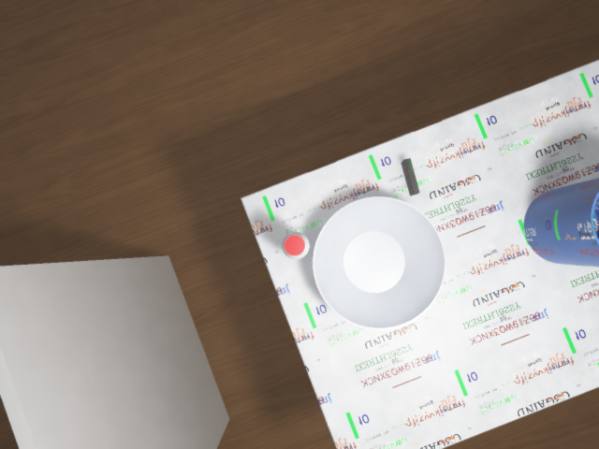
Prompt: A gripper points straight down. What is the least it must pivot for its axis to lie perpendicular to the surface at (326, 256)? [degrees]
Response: 47

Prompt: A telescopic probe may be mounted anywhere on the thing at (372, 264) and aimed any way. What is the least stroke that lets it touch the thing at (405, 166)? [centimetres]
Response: 3.8

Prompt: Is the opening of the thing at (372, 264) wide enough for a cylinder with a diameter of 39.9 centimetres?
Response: No

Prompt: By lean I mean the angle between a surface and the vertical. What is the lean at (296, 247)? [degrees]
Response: 90

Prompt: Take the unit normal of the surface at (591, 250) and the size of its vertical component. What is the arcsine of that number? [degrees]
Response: 0

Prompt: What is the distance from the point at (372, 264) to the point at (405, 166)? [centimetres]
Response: 17.4

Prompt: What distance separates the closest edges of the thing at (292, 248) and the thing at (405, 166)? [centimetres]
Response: 19.3

